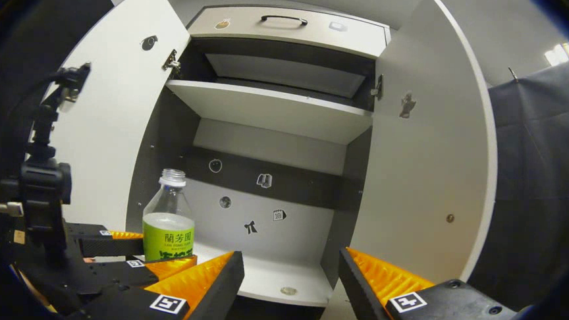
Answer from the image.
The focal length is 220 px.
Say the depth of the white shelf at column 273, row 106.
450 millimeters

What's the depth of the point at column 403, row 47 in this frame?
268 millimeters

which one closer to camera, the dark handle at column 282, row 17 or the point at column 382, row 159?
The point at column 382, row 159

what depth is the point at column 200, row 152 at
612 millimeters

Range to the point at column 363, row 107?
486 millimeters

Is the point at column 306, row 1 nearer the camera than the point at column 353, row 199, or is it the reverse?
The point at column 353, row 199

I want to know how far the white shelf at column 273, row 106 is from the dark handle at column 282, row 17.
262 millimeters

